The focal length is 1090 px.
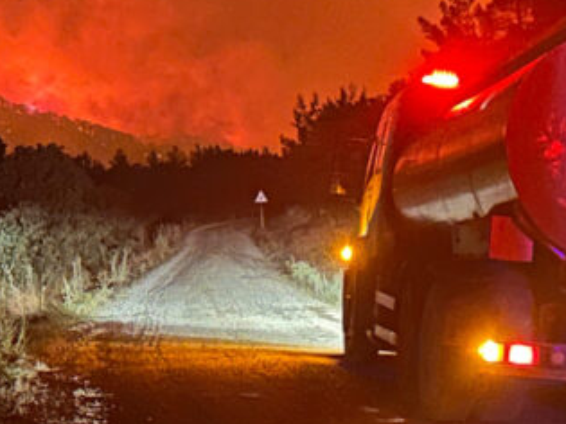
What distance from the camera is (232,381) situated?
1295 cm

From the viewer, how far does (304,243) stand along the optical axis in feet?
130

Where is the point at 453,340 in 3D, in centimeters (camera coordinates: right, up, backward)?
(149, -112, -996)

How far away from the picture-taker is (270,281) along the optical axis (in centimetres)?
3204

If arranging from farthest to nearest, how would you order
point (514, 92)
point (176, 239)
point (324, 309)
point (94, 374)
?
point (176, 239) > point (324, 309) > point (94, 374) > point (514, 92)

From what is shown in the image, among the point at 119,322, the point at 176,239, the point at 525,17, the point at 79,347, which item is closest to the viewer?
the point at 79,347

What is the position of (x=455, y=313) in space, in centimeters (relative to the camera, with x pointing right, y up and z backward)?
(151, -89, -996)

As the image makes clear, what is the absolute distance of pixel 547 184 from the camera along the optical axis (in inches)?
371

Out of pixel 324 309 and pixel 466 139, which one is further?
pixel 324 309

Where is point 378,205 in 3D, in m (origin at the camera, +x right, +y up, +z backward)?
(1.19, 0.09, -14.06)

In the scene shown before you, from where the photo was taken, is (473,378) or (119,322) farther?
(119,322)

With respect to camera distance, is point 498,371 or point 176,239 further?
point 176,239

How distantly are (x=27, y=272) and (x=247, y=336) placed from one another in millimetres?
6304

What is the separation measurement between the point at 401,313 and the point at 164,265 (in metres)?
26.7

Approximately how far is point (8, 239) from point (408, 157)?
14304 mm

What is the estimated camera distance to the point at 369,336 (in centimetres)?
1429

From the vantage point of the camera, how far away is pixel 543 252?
33.5 feet

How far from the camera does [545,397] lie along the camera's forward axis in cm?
1335

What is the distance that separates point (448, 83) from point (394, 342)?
10.8 feet

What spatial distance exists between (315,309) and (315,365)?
9888 mm

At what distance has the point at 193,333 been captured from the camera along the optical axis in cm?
1862

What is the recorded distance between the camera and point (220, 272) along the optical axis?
112 feet

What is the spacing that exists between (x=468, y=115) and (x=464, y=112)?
0.86 ft
